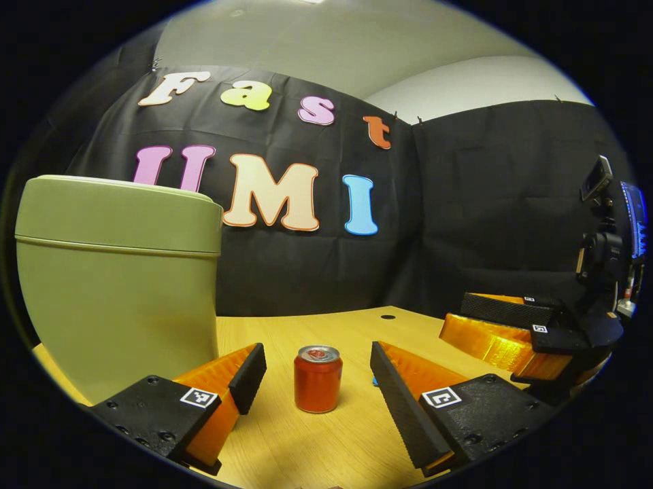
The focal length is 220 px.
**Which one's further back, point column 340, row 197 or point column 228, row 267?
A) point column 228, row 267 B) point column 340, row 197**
B

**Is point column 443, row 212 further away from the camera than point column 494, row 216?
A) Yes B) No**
A

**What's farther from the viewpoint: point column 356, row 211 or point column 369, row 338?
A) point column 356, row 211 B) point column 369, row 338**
A

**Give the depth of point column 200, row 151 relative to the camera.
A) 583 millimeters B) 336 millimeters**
A

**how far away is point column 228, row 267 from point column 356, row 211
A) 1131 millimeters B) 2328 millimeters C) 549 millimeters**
C

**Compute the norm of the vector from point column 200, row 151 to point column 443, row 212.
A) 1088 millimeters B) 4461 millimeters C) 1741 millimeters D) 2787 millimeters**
A

